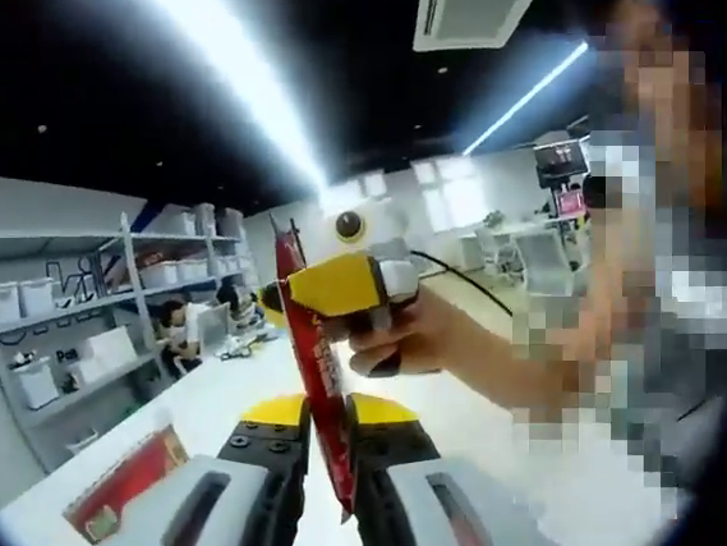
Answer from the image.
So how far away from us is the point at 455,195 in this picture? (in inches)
196.6 inches

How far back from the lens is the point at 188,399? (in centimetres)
69.7 centimetres

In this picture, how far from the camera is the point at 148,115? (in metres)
1.389 metres

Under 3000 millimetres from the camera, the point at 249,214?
No

